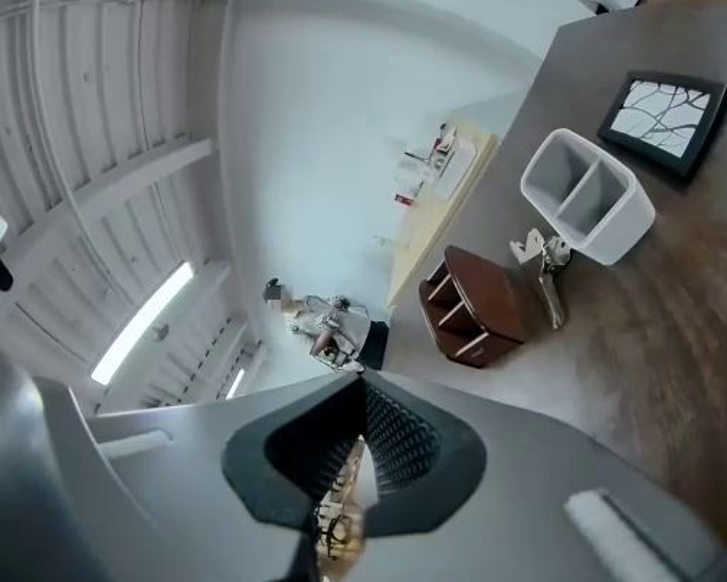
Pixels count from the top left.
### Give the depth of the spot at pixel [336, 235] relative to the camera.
211.1 centimetres

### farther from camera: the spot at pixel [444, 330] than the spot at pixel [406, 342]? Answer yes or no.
no

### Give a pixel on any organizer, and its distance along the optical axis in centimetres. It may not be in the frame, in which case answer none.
[480, 306], 25.0 centimetres

